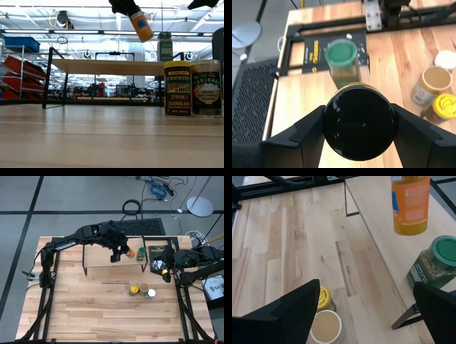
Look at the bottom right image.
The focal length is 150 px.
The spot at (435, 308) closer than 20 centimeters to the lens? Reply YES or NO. YES
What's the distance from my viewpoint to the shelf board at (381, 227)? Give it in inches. 13.3
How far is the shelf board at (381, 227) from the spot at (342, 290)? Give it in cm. 19.9
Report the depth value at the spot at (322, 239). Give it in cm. 52.5
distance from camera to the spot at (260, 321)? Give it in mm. 50
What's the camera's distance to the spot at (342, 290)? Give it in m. 0.421
